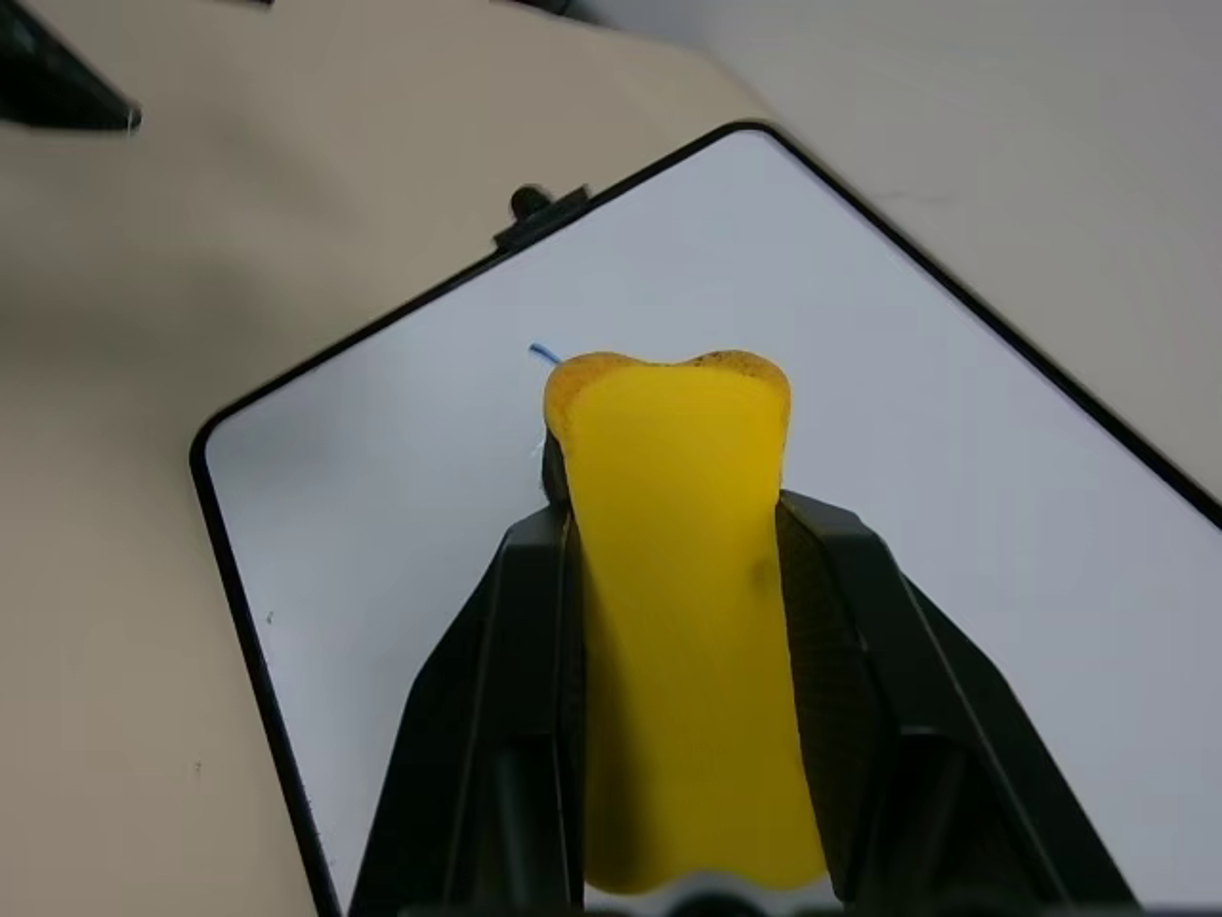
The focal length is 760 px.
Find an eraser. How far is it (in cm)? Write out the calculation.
Pixel: (671, 631)
Edge pixels: (666, 364), (703, 872)
Size in the image = sqrt((703 - 666)^2 + (872 - 364)^2) = 509 px
Physical size ≈ 6.3 cm
Depth = focal length * physical size / size in the image = 760 * 6.3 / 509 = 9.4 cm
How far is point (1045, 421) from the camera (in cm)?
16.4
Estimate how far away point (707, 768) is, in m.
0.09
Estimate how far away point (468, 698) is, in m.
0.07
